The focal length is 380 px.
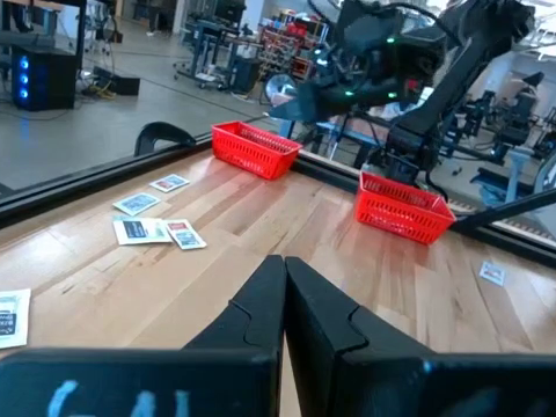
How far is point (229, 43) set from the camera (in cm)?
388.7

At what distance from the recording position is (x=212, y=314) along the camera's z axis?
32.2cm

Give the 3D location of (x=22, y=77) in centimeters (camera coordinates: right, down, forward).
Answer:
(-186.7, -96.2, 261.2)

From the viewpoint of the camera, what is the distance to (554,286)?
1.938ft

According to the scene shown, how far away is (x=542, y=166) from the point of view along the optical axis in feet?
10.990

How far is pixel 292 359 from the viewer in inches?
3.44

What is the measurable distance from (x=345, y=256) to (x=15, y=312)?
1.191 ft

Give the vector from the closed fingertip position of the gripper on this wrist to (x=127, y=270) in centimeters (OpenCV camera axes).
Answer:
(-14.3, 3.8, 23.0)

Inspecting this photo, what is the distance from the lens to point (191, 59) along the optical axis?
13.675 ft

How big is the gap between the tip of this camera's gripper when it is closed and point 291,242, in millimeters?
374

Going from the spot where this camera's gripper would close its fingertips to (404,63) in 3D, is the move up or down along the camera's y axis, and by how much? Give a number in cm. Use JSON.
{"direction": "up", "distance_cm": 22.2}

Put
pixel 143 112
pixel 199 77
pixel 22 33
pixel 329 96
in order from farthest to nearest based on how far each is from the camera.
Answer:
pixel 199 77, pixel 143 112, pixel 22 33, pixel 329 96

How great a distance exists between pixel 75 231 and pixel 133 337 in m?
0.157

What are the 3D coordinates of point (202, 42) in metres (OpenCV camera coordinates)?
(-0.811, -1.766, 3.945)

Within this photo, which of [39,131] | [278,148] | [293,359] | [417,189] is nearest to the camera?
[293,359]

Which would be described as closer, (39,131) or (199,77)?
(39,131)

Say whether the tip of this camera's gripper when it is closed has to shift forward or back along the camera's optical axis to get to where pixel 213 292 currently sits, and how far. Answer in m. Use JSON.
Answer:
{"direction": "forward", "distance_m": 0.239}

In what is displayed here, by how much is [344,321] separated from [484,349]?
40.1cm

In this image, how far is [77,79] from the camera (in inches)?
124.68

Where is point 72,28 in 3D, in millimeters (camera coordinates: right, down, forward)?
(-1743, -1527, 3060)

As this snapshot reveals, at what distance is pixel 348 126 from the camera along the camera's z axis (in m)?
1.705

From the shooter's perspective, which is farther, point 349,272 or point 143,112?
point 143,112

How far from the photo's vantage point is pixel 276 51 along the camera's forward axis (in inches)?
148.38

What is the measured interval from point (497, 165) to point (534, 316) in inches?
117.82

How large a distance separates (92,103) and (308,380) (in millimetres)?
3670

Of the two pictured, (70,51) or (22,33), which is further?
(70,51)

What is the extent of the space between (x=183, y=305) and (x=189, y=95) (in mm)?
4051
